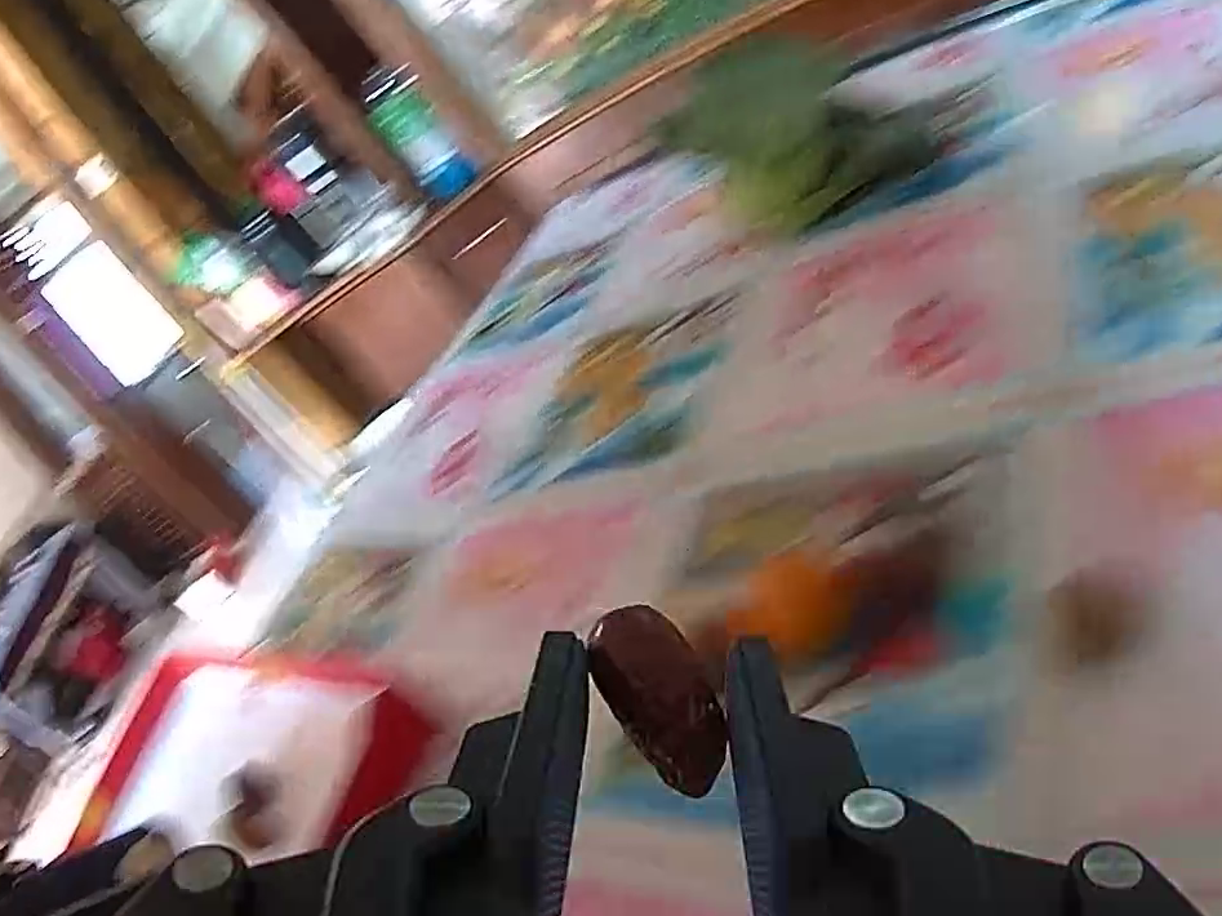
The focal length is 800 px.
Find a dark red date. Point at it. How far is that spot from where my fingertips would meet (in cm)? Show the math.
Where the fingertips would meet: pixel (661, 669), depth ≈ 12.9 cm
Dark red date: pixel (658, 699), depth ≈ 11.8 cm
Ahead = object depth - fingertip depth = 11.8 - 12.9 = -1.1 cm
Right of the fingertips ≈ -0.1 cm
Down from the fingertips ≈ 0.2 cm
Straight-line distance = √(ahead² + right² + down²) = √((-1.1)² + (-0.1)² + 0.2²) = 1.1 cm
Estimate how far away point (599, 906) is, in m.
0.196
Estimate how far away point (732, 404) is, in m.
0.335
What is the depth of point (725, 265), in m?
0.438
